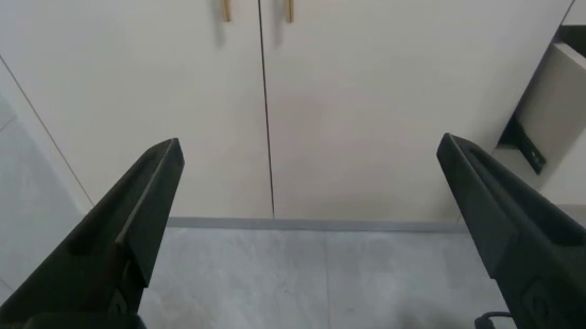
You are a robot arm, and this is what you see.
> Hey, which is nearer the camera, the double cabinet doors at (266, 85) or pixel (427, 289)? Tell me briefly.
The double cabinet doors at (266, 85) sits closer.
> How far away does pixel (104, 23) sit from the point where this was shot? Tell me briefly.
Looks like 443 mm.
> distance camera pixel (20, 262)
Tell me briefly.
I'd estimate 566 mm.
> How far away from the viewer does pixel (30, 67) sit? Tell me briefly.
Around 485 mm.
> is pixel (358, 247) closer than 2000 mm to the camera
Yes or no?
Yes.
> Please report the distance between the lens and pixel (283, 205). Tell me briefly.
The camera is 700 mm from pixel (283, 205).
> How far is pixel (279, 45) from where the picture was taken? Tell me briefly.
The camera is 467 mm from pixel (279, 45).
